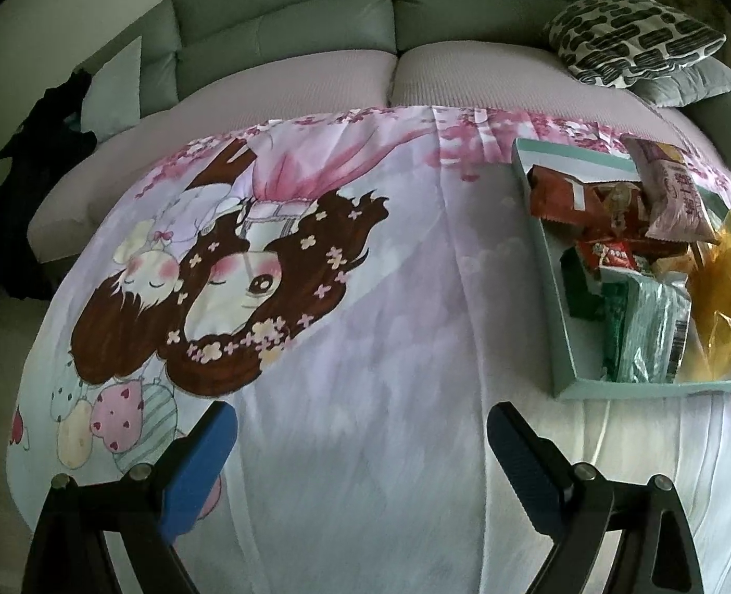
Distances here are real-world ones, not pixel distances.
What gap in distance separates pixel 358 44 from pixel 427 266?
2.952ft

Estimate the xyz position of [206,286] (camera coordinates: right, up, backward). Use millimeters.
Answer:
(-127, 10, -234)

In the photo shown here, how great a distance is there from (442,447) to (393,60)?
933mm

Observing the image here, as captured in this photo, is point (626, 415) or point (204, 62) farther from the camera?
point (204, 62)

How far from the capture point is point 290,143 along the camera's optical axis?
0.338 meters

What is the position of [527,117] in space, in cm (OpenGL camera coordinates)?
(20.4, 22.9, -32.0)

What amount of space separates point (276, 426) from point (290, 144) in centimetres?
30.5

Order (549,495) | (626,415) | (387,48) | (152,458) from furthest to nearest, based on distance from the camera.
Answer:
(387,48) → (152,458) → (626,415) → (549,495)

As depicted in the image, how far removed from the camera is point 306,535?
0.126 m

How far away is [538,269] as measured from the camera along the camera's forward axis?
7.66 inches

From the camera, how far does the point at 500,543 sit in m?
0.109

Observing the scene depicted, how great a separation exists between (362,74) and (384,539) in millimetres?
736

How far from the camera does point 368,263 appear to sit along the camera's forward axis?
22.1 centimetres

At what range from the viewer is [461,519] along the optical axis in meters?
0.121

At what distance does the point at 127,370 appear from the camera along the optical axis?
7.75 inches

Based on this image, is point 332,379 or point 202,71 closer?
point 332,379

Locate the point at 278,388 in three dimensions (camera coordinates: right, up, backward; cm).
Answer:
(-5.1, -5.3, -17.8)

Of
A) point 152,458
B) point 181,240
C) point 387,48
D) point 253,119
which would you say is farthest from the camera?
point 387,48

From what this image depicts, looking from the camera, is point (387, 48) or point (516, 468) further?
point (387, 48)

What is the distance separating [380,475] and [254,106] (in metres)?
0.628

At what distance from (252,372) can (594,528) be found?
18.8cm

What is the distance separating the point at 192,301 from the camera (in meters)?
0.228

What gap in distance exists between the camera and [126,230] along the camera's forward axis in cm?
30.4
